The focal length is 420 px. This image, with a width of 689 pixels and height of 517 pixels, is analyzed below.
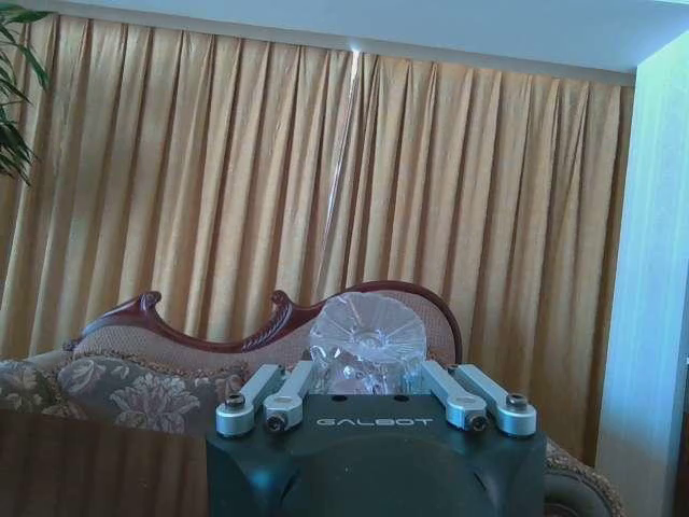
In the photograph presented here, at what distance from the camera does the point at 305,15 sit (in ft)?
6.677

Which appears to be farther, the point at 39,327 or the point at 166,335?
the point at 39,327

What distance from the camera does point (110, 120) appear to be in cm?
241.7

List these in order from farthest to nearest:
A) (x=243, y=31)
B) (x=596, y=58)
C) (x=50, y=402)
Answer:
(x=243, y=31) > (x=596, y=58) > (x=50, y=402)

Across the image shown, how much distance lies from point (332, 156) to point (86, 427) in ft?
6.533

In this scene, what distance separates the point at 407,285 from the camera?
185.1cm

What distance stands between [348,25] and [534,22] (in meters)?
0.857

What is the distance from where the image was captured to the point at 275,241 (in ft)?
7.846

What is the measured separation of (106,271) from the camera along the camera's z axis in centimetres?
241.3

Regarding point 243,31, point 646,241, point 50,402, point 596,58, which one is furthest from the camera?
point 243,31

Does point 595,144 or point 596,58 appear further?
point 595,144

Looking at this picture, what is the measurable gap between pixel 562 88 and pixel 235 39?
1927 mm

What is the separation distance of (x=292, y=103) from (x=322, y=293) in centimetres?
109.9

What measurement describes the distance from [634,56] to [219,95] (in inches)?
84.18

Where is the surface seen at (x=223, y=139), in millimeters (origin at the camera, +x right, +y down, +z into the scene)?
(-667, -699, 2403)

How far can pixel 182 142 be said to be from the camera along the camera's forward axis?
2.415 metres

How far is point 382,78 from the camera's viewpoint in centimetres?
244.0

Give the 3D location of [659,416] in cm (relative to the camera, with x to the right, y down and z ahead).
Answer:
(121.5, 59.0, 159.0)

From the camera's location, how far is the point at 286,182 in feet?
7.884

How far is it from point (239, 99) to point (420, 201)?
1.197m

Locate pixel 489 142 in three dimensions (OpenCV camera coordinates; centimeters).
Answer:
(86.1, -68.6, 242.2)

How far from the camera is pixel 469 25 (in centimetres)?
192.2

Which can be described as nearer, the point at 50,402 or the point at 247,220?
the point at 50,402
